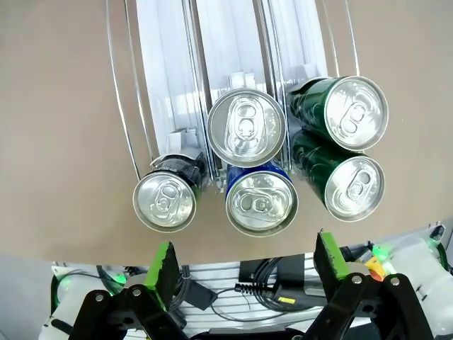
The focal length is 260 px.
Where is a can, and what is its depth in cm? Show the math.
Location: (245, 120)
Endpoints: (246, 88), (246, 167)
Size in pixels = 167 - 88 = 79 px
True size ≈ 5.1 cm
Depth = focal length * true size / size in pixels = 260 * 5.1 / 79 = 16.8 cm
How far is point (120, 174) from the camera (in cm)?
32.4
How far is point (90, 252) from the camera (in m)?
0.369
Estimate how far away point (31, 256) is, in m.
0.384
